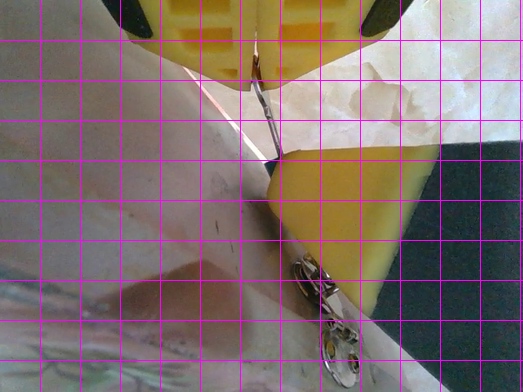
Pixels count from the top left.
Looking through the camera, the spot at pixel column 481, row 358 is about five centimetres away.
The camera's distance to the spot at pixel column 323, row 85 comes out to eighteen centimetres.
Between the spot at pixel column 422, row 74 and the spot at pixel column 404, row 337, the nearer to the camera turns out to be the spot at pixel column 404, row 337.
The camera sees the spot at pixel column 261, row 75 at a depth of eight centimetres.
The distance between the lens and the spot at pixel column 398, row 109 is nineteen centimetres.
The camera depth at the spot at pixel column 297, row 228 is eight centimetres.
